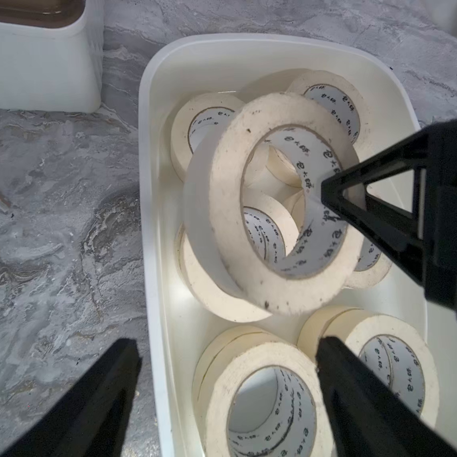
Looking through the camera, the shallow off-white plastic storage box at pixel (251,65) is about 32 cm away.
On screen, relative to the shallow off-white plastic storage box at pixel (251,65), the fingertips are lower.
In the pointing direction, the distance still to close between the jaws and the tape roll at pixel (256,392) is 11 cm.
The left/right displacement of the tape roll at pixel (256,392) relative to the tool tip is 3 cm to the right.
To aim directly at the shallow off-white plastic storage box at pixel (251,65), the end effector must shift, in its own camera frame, up.
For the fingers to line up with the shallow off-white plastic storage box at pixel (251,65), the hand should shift 3 cm to the right.
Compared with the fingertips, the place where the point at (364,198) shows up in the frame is higher.
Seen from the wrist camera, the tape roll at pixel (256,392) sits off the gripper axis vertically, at 21 cm down.
